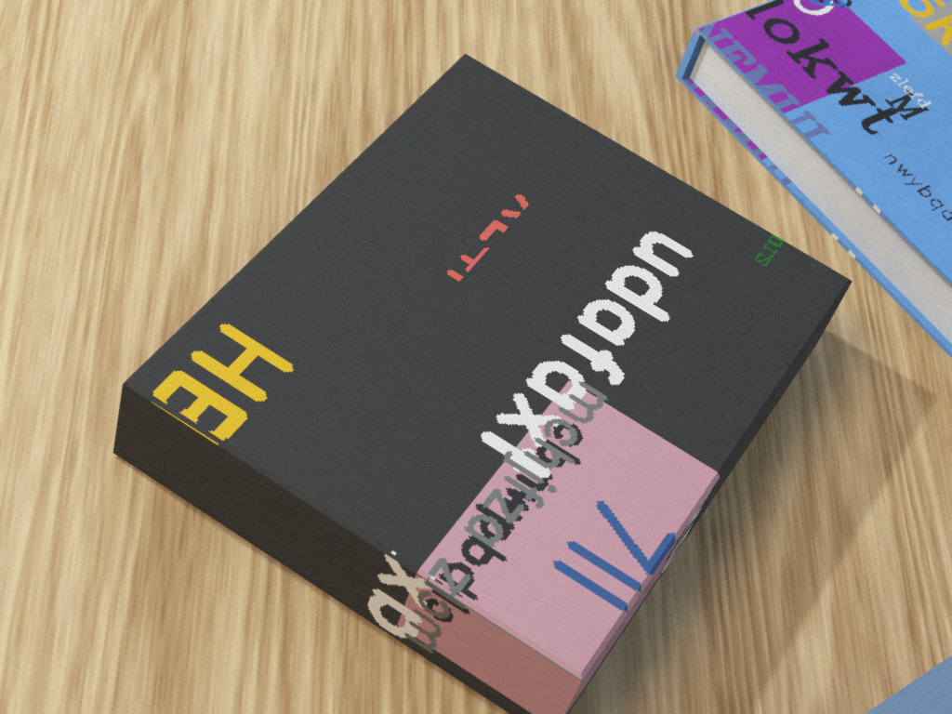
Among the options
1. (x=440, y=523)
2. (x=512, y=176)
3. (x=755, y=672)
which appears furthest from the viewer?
(x=512, y=176)

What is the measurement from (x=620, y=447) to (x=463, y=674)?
4.9cm

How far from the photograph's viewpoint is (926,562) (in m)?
0.37

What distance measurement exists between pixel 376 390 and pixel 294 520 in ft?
0.09

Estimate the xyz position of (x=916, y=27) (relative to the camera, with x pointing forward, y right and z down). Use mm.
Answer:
(454, 102, -77)

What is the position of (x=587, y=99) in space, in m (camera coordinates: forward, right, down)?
(0.436, 0.025, -0.058)

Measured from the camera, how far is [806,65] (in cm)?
43.6

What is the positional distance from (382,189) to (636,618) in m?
0.10

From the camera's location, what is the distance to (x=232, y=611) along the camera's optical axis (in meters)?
0.33

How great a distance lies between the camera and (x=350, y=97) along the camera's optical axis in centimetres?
41.9

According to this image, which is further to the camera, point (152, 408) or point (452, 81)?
point (452, 81)

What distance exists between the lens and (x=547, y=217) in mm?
378

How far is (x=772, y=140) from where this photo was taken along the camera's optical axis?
1.420 feet

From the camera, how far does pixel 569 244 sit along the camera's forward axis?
0.38 meters

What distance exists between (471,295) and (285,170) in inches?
2.42

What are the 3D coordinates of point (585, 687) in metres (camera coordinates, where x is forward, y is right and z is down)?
(0.335, 0.019, 0.057)

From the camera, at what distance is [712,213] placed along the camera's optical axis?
0.39 meters

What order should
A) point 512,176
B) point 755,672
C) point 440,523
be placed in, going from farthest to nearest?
point 512,176
point 755,672
point 440,523

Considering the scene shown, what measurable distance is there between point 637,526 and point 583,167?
0.282 feet

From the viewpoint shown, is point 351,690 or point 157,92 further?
point 157,92

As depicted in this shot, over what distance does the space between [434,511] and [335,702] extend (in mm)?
36

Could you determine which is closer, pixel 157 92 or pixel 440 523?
pixel 440 523

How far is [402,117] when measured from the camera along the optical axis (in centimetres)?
38.7
